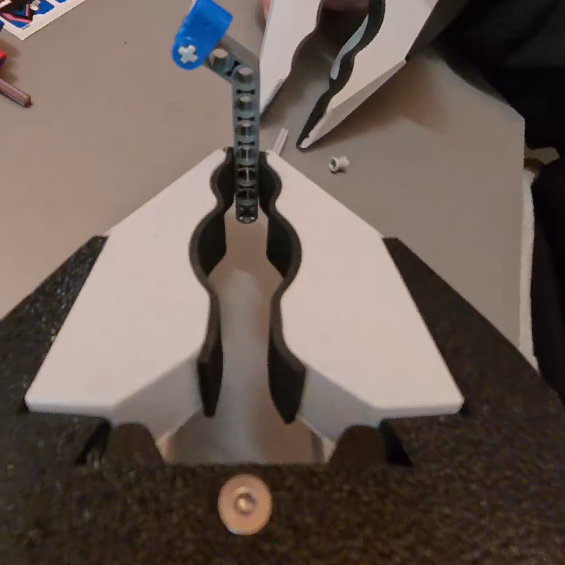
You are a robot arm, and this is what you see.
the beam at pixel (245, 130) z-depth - 11.5 cm
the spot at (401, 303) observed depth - 8.5 cm
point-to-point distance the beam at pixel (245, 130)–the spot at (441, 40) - 28.5 cm
